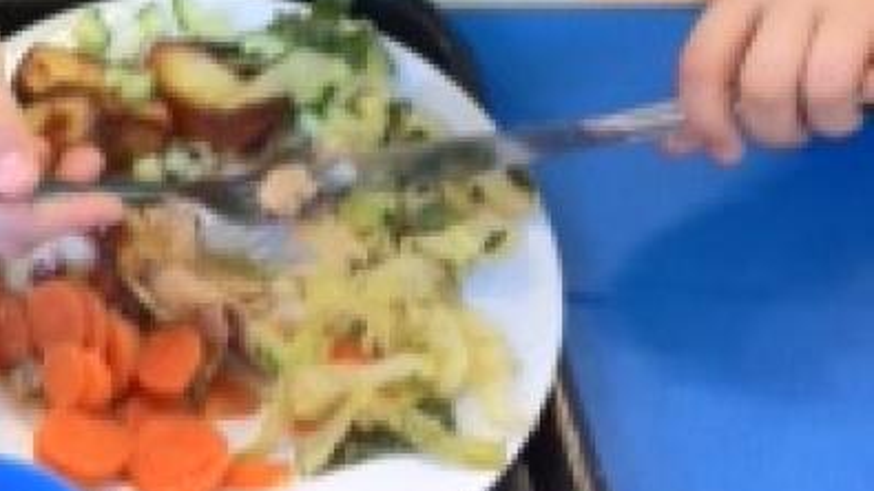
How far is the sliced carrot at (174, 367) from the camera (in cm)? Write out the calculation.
Endpoints: (170, 326), (170, 400)
Real size ~ 2.6 cm
Size in pixels = 400 - 326 = 74 px
Focal length ~ 2090 px
Distance from the camera = focal length * real size / size in pixels = 2090 * 2.6 / 74 = 73.4 cm
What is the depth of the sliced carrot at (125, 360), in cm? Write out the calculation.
Endpoints: (125, 317), (117, 397)
Real size ~ 2.8 cm
Size in pixels = sqrt((125 - 117)**2 + (397 - 317)**2) = 80 px
Distance from the camera = focal length * real size / size in pixels = 2090 * 2.8 / 80 = 73.2 cm
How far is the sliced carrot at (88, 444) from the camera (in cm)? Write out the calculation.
Endpoints: (33, 448), (130, 448)
Real size ~ 3.3 cm
Size in pixels = 130 - 33 = 97 px
Distance from the camera = focal length * real size / size in pixels = 2090 * 3.3 / 97 = 71.1 cm
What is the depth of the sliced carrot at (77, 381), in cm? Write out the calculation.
Endpoints: (41, 377), (113, 377)
Real size ~ 2.5 cm
Size in pixels = 113 - 41 = 72 px
Distance from the camera = focal length * real size / size in pixels = 2090 * 2.5 / 72 = 72.6 cm
